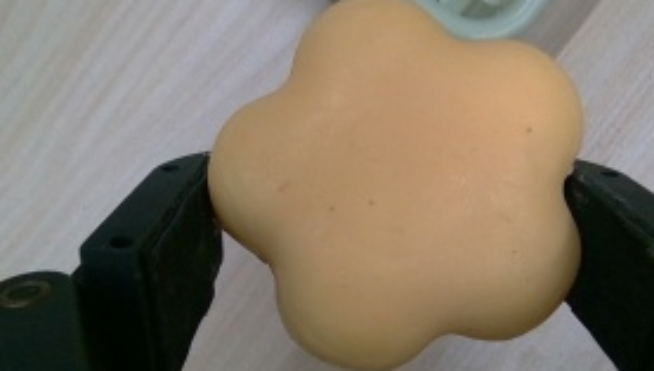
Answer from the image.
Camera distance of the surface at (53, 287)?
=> Roughly 7.1 centimeters.
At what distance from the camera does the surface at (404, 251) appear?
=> Roughly 7.7 centimeters.
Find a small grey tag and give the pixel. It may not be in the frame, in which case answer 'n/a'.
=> n/a
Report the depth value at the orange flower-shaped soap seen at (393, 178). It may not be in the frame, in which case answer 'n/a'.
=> Roughly 8.0 centimeters.
